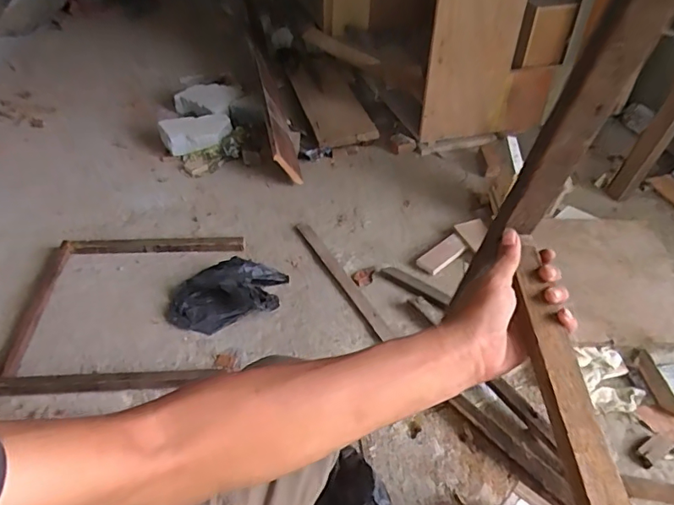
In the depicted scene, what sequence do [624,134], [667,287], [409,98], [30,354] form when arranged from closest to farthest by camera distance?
[30,354]
[667,287]
[624,134]
[409,98]

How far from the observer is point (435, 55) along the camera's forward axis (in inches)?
54.92

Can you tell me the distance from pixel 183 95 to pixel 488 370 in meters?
1.521

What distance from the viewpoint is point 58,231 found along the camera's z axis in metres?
1.259

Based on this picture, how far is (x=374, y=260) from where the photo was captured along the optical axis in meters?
1.166

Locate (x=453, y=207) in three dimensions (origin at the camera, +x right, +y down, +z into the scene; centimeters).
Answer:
(30.7, -11.9, 132.8)

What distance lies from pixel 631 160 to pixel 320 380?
1236mm

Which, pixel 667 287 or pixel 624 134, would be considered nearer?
pixel 667 287

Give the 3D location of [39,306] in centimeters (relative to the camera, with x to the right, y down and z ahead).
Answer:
(-59.1, 10.7, 101.1)

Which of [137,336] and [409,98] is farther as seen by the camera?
[409,98]

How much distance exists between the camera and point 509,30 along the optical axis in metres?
1.376

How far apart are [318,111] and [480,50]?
0.538m

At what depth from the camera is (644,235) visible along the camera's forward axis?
3.906 feet

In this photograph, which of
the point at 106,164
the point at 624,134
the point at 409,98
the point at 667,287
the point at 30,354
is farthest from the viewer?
the point at 409,98

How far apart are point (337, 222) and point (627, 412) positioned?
0.739 m

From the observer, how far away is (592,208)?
1252 mm

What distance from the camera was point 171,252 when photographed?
3.857 feet

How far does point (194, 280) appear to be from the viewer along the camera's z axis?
1070 mm

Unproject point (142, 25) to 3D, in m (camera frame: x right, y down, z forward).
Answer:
(-0.827, -0.966, 2.154)

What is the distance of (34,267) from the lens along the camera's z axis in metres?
1.145

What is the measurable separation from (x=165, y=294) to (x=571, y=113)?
92.2 centimetres

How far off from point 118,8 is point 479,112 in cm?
174.2

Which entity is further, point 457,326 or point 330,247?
point 330,247
